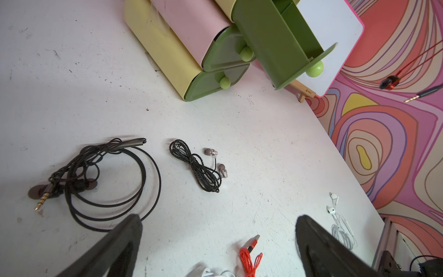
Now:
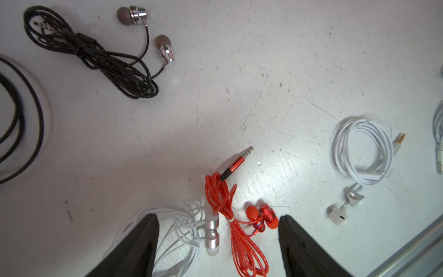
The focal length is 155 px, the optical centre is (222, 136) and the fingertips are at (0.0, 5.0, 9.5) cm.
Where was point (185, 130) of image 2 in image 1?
[226, 216]
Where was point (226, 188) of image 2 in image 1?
[250, 261]
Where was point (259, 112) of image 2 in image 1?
[260, 213]
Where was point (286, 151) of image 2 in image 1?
[275, 241]
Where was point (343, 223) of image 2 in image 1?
out of view
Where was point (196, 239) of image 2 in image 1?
out of view
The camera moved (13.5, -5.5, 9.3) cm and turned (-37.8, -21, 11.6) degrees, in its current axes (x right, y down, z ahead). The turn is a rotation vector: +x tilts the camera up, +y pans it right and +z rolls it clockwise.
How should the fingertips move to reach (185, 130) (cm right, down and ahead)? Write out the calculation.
Match in image 1: (226, 216)
Lens distortion: small
Corrected for the turn = (226, 216) rotated by (37.8, 21, -11.6) degrees = (290, 100)
Shift in x = 290 - 185 = 105 px
Pixels from centre = 290 - 222 = 68 px
Depth = (focal length * move right - pixels from centre * move ahead) / shift = (155 * 13.5 - 68 * 9.3) / 105 = (2092.5 - 632.4) / 105 = 1460.1 / 105 = 13.9 cm
Right of the camera = (x - centre x) * depth / focal length = (185 - 222) * 13.9 / 155 = -3.3 cm
Down from the camera = (y - centre y) * depth / focal length = (130 - 136) * 13.9 / 155 = -0.5 cm
From the fingertips = (right, down, depth) - fingertips = (-3.3, -0.5, 13.9) - (0.0, 5.0, 9.5) = (-3.3, -5.5, 4.4) cm
Between the fingers? no
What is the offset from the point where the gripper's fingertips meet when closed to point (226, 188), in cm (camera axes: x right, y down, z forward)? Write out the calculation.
Match in image 1: (250, 261)
Lens distortion: small
Corrected for the turn = (250, 261) rotated by (37.8, 21, -11.6) degrees = (316, 133)
Shift in x = 316 - 226 = 90 px
Pixels from centre = 316 - 222 = 94 px
Depth = (focal length * move right - pixels from centre * move ahead) / shift = (155 * 13.5 - 94 * 9.3) / 90 = (2092.5 - 874.2) / 90 = 1218.3 / 90 = 13.5 cm
Right of the camera ≈ 0.4 cm
Down from the camera ≈ 4.3 cm
From the fingertips = (right, down, depth) - fingertips = (0.4, 4.3, 13.5) - (0.0, 5.0, 9.5) = (0.4, -0.7, 4.0) cm
Between the fingers? no
